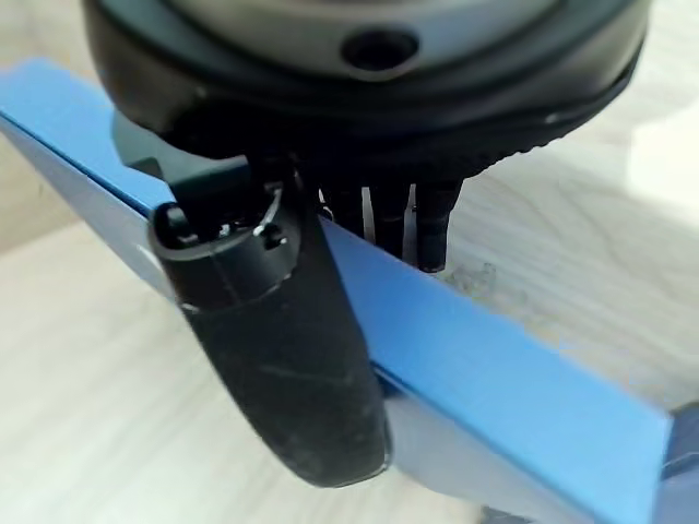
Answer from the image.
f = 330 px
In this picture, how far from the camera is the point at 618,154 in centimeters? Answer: 11.3 centimeters
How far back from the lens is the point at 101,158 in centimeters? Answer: 11.3 centimeters
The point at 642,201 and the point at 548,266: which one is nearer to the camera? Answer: The point at 642,201
